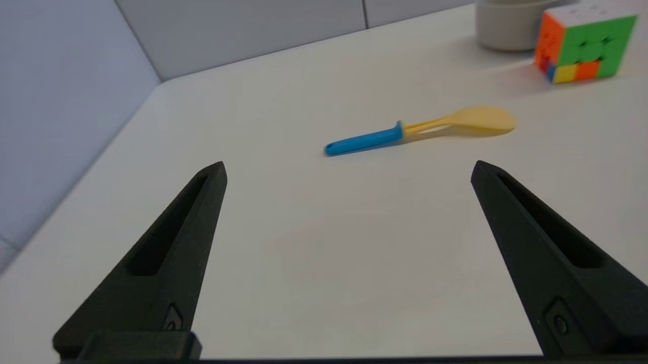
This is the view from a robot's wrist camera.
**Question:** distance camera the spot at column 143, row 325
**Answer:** around 6.2 cm

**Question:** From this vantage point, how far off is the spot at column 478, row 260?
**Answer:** around 20.2 cm

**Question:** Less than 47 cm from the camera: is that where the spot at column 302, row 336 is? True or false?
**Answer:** true

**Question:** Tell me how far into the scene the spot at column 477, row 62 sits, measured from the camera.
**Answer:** around 40.2 cm

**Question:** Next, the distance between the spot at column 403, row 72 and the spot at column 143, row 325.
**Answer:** around 42.8 cm

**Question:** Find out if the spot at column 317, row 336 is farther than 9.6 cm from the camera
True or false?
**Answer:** true

